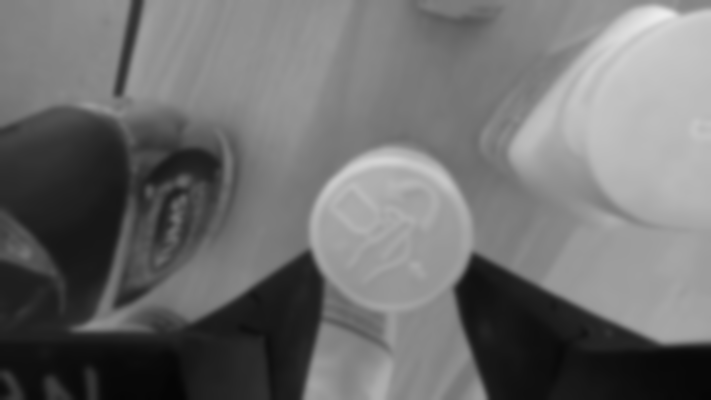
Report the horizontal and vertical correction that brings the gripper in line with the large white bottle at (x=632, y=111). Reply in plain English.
Needs 39 millimeters to the right and 49 millimeters up to point at the large white bottle at (x=632, y=111).
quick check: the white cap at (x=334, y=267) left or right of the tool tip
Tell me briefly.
Left, judging by the image.
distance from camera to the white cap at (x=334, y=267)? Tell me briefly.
The white cap at (x=334, y=267) sits about 83 millimeters away.
